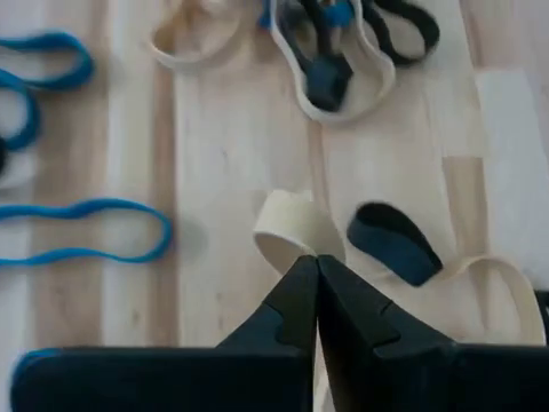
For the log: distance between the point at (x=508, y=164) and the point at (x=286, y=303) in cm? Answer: 25.4 cm
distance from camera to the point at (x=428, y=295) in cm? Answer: 23.3 cm
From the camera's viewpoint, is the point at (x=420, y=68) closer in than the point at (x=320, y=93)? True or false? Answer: false
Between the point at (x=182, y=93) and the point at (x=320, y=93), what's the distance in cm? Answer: 9.4 cm
